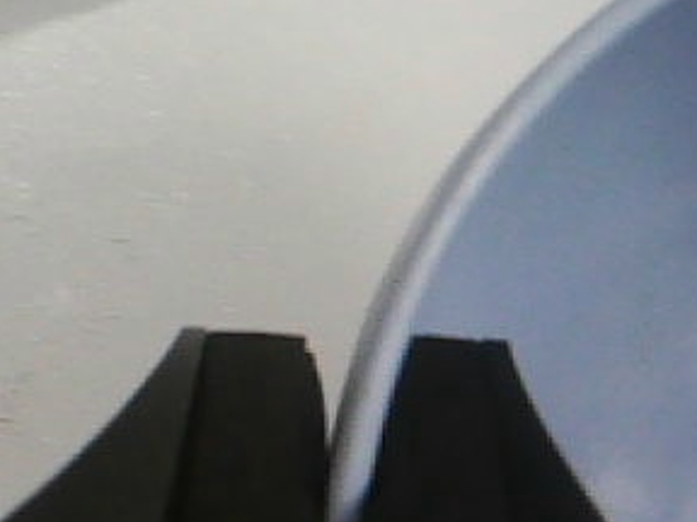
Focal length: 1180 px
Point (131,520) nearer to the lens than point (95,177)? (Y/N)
Y
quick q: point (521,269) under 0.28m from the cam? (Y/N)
Y
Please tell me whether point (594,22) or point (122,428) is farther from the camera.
point (594,22)
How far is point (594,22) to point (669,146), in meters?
0.031m
